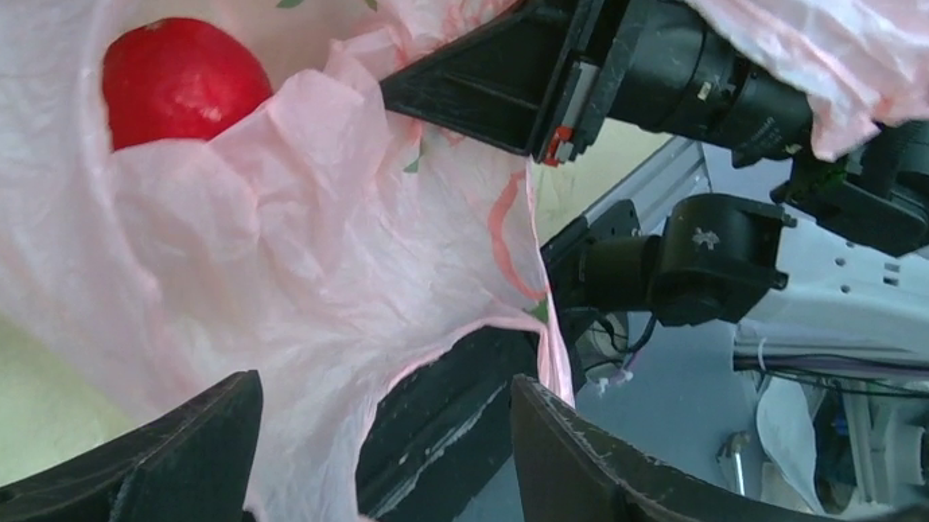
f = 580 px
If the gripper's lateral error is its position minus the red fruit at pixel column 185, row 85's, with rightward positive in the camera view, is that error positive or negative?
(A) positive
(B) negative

(A) positive

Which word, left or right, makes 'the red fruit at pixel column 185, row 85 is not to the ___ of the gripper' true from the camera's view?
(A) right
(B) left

(A) right

